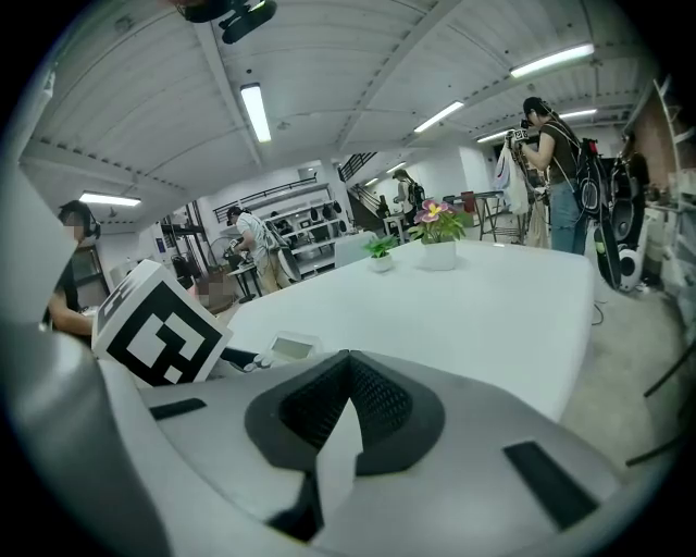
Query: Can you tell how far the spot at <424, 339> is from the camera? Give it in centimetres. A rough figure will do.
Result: About 19 cm.
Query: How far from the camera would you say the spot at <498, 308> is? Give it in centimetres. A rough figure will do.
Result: About 18 cm.
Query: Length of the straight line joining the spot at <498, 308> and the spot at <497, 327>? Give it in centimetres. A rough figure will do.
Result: About 4 cm.
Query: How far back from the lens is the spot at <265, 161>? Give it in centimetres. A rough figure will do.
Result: About 328 cm.
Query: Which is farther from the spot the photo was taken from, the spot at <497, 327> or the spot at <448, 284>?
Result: The spot at <448, 284>.
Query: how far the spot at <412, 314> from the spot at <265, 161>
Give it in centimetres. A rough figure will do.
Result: About 466 cm.
